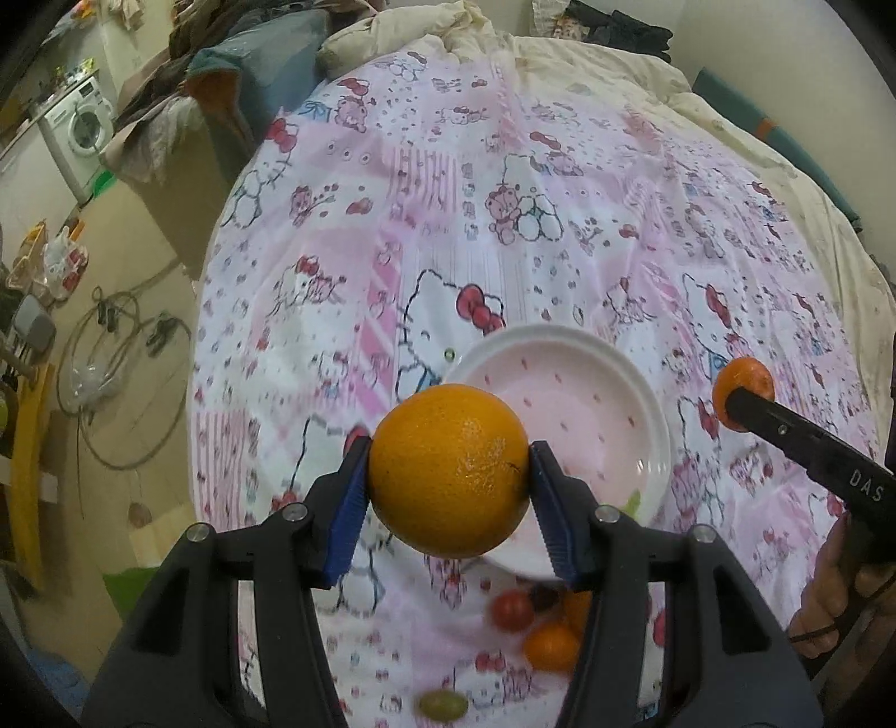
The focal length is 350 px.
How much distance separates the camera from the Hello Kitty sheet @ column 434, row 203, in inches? Approximately 13.4 in.
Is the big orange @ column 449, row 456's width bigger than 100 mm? No
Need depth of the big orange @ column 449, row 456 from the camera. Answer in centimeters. 9.4 cm.
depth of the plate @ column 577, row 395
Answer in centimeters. Maybe 28.2 cm.
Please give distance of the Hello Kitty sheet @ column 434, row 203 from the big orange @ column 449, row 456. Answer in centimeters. Just about 31.4 cm.
